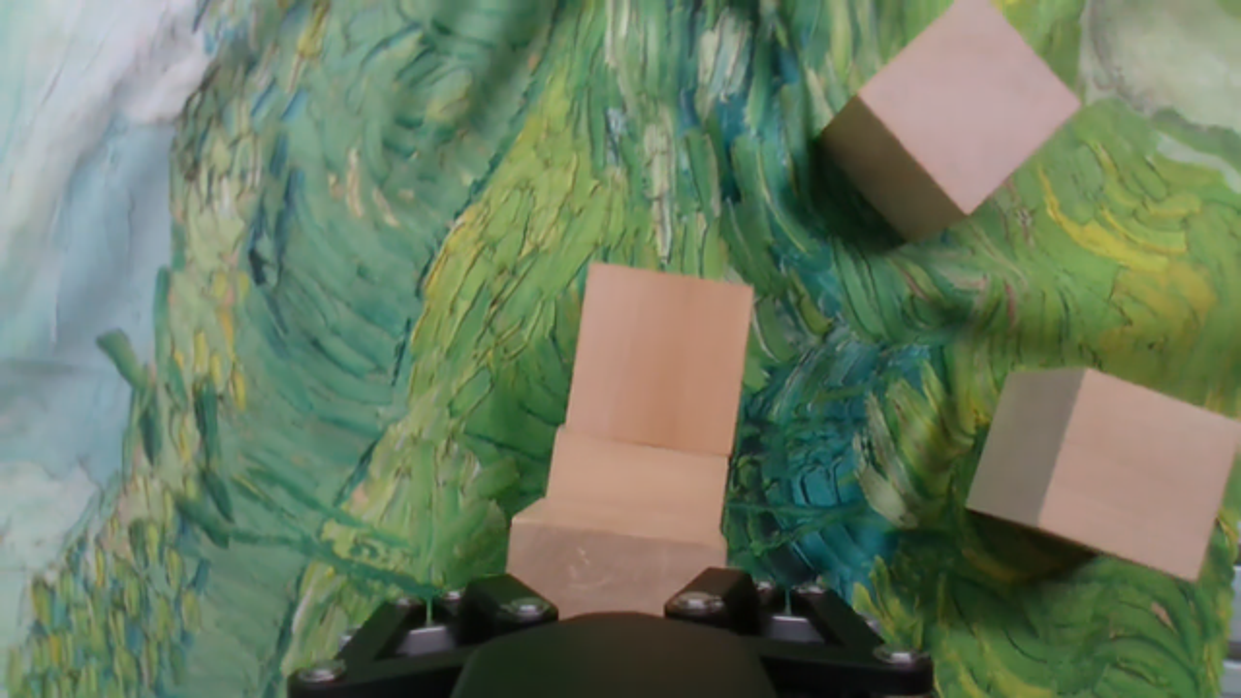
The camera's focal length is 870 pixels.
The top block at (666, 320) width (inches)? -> About 2.3 in.
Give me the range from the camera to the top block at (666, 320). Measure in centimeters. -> About 30.1 cm from the camera.
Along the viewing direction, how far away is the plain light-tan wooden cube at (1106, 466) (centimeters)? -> It's about 30.5 cm away.
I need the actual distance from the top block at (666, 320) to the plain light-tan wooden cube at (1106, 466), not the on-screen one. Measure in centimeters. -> I get 16.1 cm.
